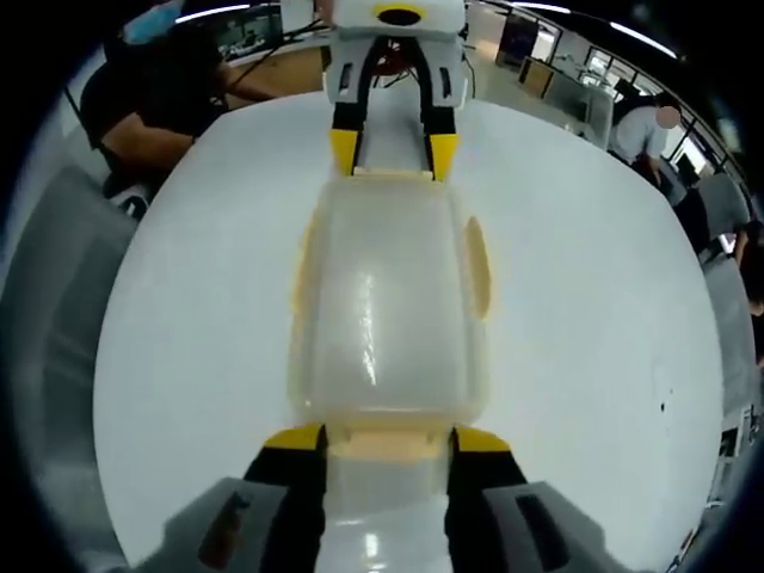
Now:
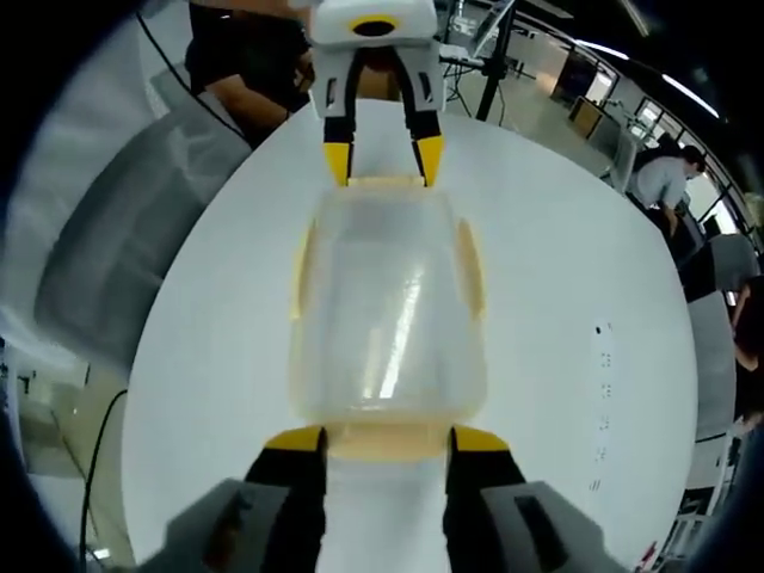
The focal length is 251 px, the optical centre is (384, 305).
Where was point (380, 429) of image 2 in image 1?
moved
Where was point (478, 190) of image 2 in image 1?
[497, 222]
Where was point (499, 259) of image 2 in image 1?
[559, 371]
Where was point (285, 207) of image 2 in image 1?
[171, 351]
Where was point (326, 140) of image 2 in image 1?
moved
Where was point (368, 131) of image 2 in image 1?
[287, 146]
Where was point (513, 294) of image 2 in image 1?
[580, 426]
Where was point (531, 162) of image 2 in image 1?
[540, 147]
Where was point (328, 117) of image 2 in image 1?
moved
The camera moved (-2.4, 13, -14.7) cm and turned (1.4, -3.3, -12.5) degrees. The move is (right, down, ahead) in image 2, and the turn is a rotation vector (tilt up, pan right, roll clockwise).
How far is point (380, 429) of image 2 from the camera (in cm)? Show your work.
Same point in image 1: it moved, so can't triangulate
Estimated depth ≈ 11.1 cm
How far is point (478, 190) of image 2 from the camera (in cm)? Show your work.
Same point in image 1: (497, 222)
Lens distortion: too large to triangulate
Estimated depth ≈ 32.5 cm
